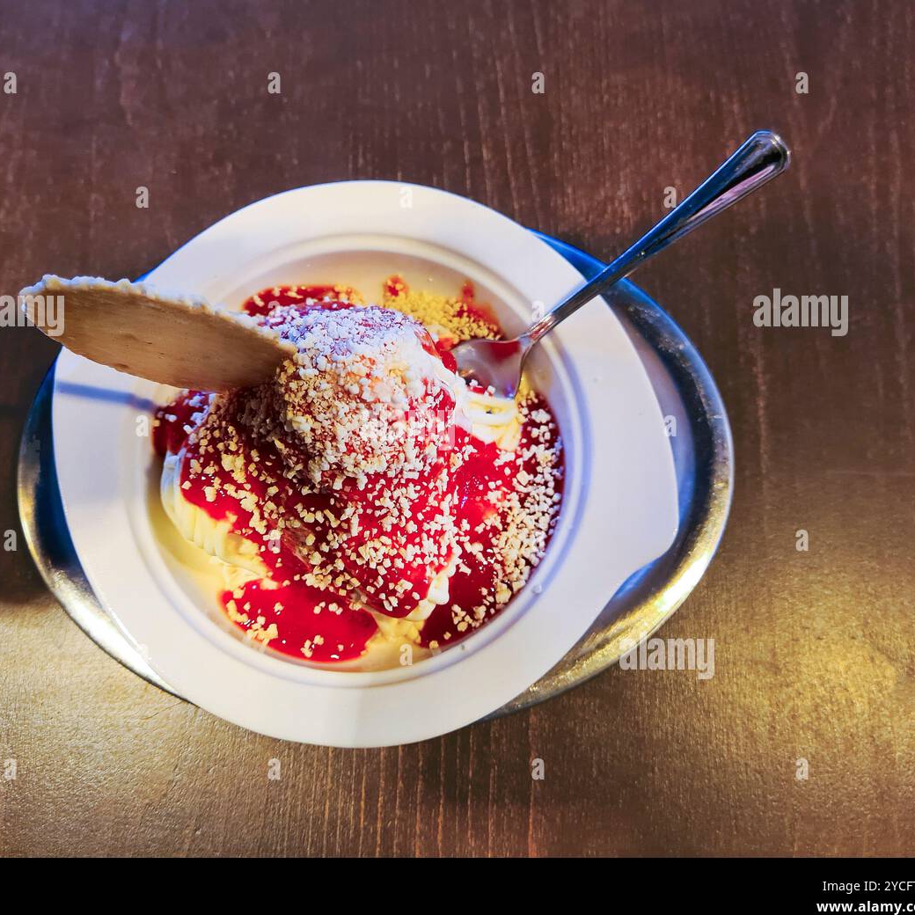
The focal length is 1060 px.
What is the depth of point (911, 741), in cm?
36.4
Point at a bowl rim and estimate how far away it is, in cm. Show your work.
Pixel: (475, 639)
Edge pixels: (338, 743), (411, 186)
Span in pixels = sqrt((411 - 338)**2 + (743 - 186)**2) = 562 px
True span ~ 16.6 cm
Depth = focal length * true span / span in pixels = 1060 * 16.6 / 562 = 31.3 cm
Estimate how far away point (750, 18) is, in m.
0.400
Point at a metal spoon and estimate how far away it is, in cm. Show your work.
Pixel: (660, 236)
Edge pixels: (468, 377), (784, 142)
Span in pixels = sqrt((784 - 468)**2 + (377 - 142)**2) = 394 px
True span ~ 11.7 cm
Depth = focal length * true span / span in pixels = 1060 * 11.7 / 394 = 31.5 cm
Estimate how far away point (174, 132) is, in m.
0.384
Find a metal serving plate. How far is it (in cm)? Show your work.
Pixel: (613, 621)
Edge pixels: (30, 552), (728, 479)
Span in pixels = sqrt((728 - 30)**2 + (552 - 479)**2) = 702 px
True span ~ 23.8 cm
Depth = focal length * true span / span in pixels = 1060 * 23.8 / 702 = 35.9 cm
